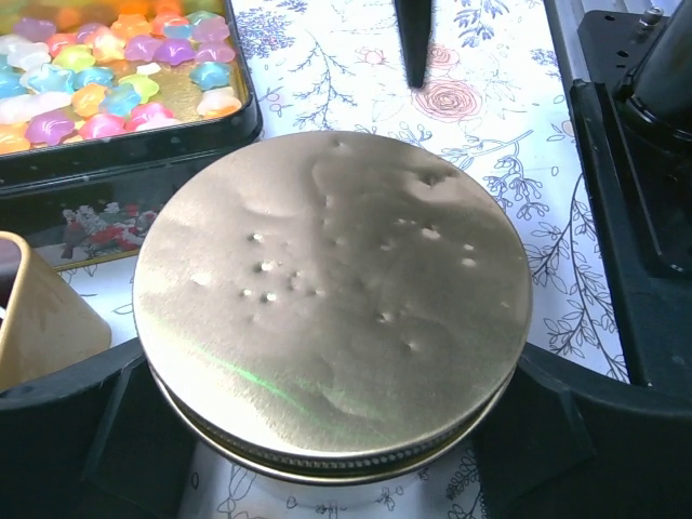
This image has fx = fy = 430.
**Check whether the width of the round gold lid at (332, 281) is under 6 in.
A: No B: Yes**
B

